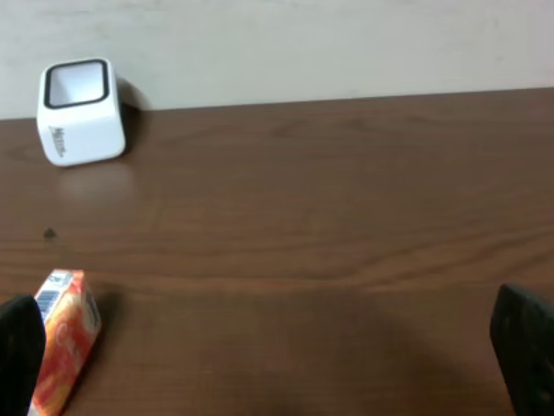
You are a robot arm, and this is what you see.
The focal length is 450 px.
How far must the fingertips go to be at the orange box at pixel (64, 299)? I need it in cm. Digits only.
20.1

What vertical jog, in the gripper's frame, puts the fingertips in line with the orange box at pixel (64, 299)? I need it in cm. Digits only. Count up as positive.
-10.4

